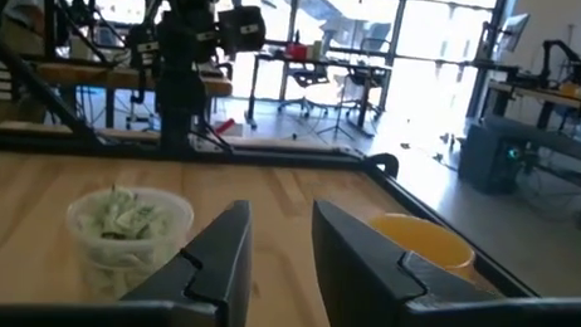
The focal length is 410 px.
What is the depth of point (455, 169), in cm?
377.9
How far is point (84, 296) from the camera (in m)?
0.37
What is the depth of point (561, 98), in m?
2.86
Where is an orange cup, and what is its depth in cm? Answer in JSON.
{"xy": [419, 240], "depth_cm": 35.3}
